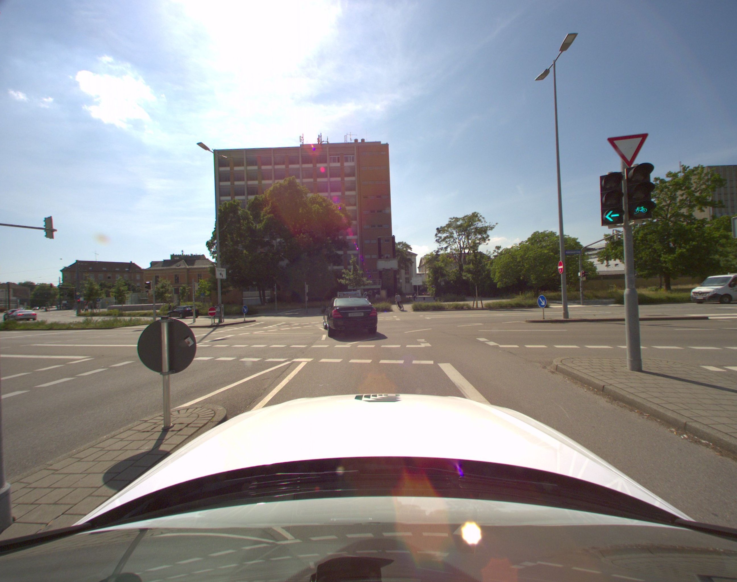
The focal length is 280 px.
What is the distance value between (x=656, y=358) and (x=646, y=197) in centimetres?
287

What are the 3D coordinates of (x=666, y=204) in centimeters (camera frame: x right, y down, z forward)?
(3679, -1052, 3470)

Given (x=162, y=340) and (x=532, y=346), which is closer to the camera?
(x=162, y=340)

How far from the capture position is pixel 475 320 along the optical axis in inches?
590

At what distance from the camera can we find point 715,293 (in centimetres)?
2091

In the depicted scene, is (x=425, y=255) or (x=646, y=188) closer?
(x=646, y=188)

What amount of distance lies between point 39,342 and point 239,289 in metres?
33.4

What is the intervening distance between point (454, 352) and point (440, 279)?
203 feet

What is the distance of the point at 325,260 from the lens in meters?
42.1

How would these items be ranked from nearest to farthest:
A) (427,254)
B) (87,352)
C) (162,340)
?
1. (162,340)
2. (87,352)
3. (427,254)

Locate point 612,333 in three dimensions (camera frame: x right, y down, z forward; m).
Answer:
(7.48, 1.36, 8.63)

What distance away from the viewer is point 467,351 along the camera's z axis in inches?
261

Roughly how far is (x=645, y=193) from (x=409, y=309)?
84.5ft

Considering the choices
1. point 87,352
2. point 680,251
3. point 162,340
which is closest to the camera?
point 162,340

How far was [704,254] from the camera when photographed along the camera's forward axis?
94.4 feet

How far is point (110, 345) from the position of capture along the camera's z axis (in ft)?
35.2

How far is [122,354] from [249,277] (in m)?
29.7

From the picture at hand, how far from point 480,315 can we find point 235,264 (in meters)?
40.2

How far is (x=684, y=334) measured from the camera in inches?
315

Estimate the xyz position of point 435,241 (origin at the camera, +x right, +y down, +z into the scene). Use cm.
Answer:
(1259, -951, 5610)

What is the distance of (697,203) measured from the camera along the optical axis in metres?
31.8

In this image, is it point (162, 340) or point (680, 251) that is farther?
point (680, 251)

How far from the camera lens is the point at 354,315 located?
9.50 m
